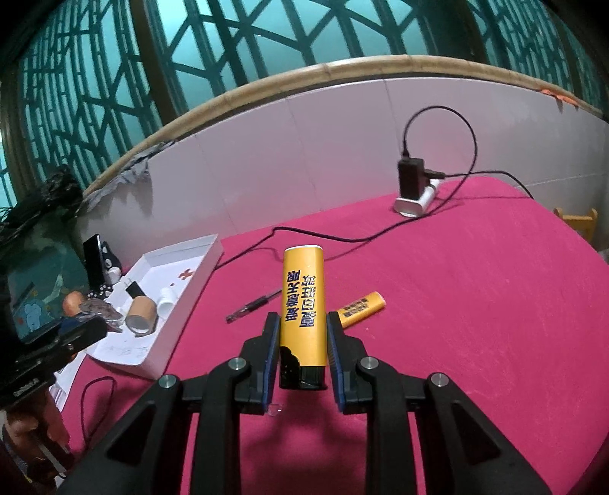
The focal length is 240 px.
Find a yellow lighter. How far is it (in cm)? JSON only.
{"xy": [303, 351], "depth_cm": 10.4}
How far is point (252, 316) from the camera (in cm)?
30.1
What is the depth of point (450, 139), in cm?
39.1
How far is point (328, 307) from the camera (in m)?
0.28
